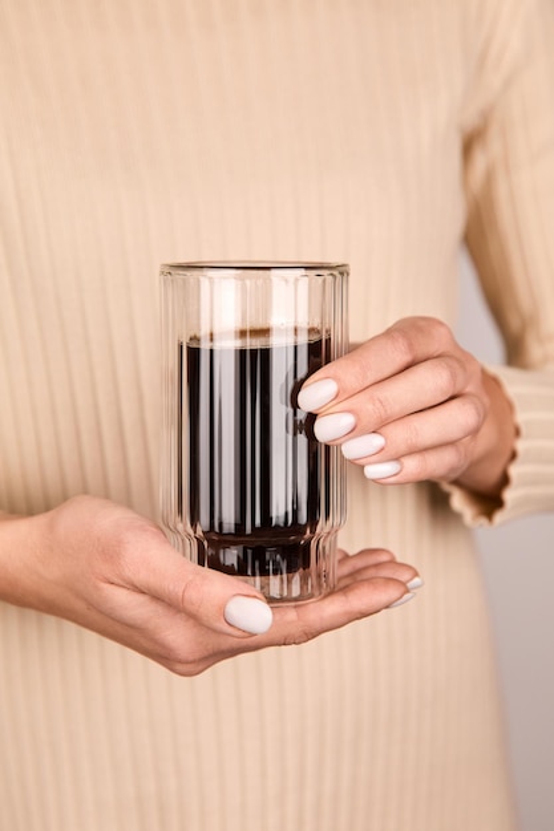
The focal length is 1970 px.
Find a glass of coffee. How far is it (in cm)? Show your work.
Location: (251, 421)
Edge pixels: (241, 264), (270, 602)
Apparent size = sqrt((270 - 241)^2 + (602 - 264)^2) = 339 px
Physical size ≈ 14.3 cm
Depth = focal length * physical size / apparent size = 1970 * 14.3 / 339 = 83.1 cm
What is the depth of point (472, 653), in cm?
106.2
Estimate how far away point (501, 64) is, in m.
1.081
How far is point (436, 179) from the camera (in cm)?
104.9
